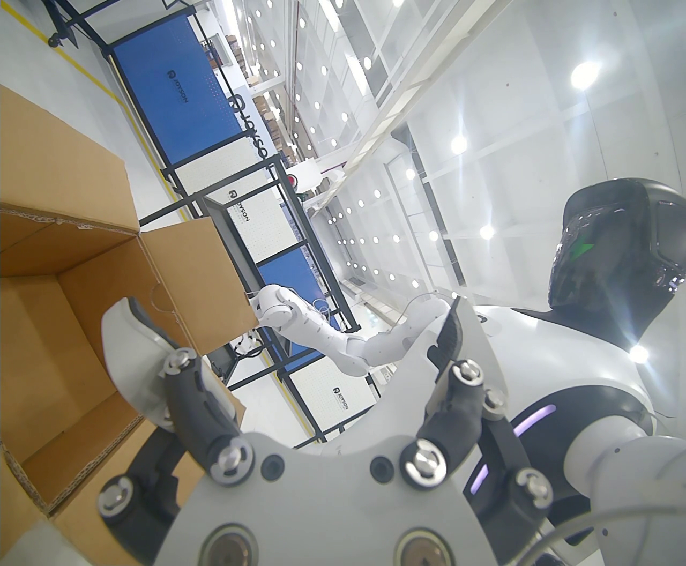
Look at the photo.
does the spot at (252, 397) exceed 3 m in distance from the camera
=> no
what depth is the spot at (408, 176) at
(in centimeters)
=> About 588.2 cm.
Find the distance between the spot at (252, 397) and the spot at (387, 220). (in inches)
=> Best guess: 225.9 in.
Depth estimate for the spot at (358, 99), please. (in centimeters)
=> The camera is 553.4 cm from the spot at (358, 99).
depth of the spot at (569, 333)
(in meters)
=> The depth is 0.336 m.
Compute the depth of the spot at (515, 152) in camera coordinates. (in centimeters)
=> The spot at (515, 152) sits about 400.4 cm away.
